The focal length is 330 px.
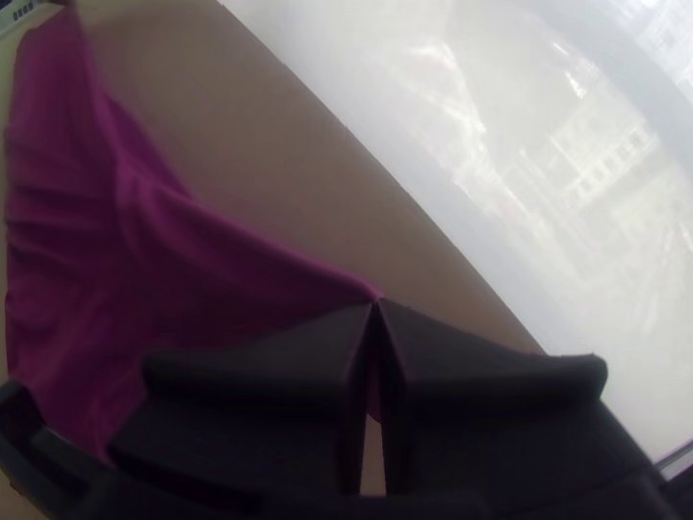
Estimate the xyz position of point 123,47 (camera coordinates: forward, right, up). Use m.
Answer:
(0.283, -0.296, 0.253)

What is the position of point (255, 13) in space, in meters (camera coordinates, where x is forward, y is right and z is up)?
(0.344, -0.134, 0.325)

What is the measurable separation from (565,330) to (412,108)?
331mm

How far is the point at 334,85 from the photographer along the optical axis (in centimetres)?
31.2

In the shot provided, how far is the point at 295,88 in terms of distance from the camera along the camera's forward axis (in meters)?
0.300

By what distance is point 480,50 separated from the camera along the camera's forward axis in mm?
334

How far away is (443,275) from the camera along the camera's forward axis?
0.253 m

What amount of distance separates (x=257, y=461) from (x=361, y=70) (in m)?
0.380

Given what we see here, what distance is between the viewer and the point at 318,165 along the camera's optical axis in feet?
0.883

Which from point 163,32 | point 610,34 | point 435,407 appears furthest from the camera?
point 163,32

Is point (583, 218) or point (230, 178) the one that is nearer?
point (230, 178)

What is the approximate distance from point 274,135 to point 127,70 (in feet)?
0.710

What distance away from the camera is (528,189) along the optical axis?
340 millimetres

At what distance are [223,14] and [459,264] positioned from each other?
42.8 cm

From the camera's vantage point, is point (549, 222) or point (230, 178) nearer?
point (230, 178)

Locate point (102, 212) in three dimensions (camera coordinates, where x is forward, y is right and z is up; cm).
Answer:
(20.4, -19.2, 3.0)

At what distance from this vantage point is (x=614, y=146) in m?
0.269

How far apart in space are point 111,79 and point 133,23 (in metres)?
0.138

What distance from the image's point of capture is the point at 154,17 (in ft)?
1.028

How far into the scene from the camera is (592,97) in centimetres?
26.3

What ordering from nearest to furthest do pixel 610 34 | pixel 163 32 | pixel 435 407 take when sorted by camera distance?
pixel 435 407, pixel 610 34, pixel 163 32

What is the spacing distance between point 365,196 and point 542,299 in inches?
9.89

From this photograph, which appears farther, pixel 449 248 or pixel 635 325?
pixel 635 325
